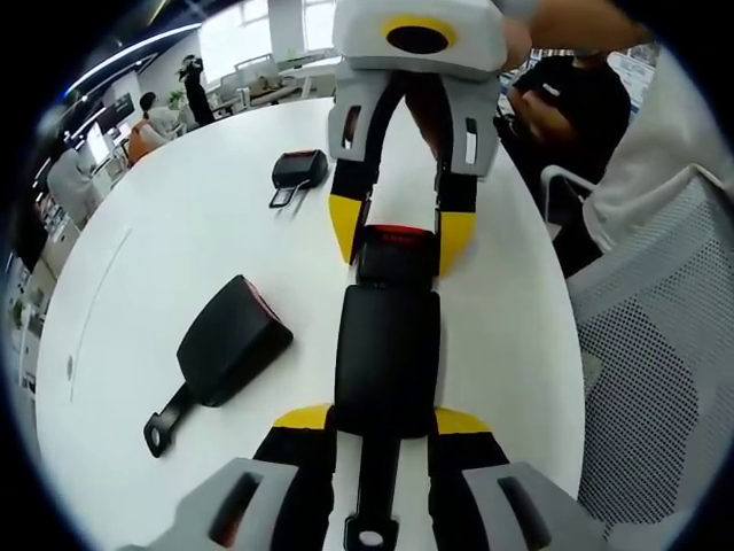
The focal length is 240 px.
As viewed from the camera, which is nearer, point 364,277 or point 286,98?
point 364,277

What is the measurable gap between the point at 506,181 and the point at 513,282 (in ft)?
0.493

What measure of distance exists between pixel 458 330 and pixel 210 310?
0.153 metres

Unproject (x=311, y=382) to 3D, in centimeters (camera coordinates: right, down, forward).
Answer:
(-3.8, 5.2, 13.0)

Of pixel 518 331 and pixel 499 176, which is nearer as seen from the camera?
pixel 518 331

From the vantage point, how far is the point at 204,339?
0.113m

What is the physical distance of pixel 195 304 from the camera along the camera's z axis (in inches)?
6.08

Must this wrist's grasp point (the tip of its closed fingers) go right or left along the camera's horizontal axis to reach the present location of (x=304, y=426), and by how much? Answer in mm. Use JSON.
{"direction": "left", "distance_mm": 32}

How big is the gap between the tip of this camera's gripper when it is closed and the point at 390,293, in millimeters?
59

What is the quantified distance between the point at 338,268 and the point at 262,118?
0.466m

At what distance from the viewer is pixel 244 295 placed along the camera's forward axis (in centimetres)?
12.4

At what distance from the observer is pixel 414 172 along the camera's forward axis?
0.769ft

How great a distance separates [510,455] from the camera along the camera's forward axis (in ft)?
0.342

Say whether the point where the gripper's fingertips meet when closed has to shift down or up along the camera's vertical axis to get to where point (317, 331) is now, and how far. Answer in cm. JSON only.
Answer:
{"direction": "up", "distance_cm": 3.5}

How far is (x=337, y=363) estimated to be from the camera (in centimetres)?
11.2

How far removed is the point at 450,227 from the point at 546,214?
2.262ft

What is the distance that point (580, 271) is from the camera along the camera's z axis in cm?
15.8

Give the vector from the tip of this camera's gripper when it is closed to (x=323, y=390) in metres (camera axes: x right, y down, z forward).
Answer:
(-0.034, -0.003, 0.012)

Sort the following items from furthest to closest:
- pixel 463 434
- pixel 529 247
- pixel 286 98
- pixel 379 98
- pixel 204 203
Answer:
pixel 286 98 > pixel 204 203 > pixel 529 247 > pixel 379 98 > pixel 463 434

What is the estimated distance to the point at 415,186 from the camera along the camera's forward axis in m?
0.221

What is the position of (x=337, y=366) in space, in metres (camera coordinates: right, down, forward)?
(-0.019, 0.035, 0.111)

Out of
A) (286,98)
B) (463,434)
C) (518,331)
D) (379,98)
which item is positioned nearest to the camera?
(463,434)

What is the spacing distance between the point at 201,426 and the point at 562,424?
23.9 centimetres

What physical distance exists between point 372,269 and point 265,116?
503 millimetres

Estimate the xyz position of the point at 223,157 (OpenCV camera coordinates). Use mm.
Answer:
(-245, -215, 285)

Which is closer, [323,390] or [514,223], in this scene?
[323,390]

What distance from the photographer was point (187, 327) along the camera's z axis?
144 mm
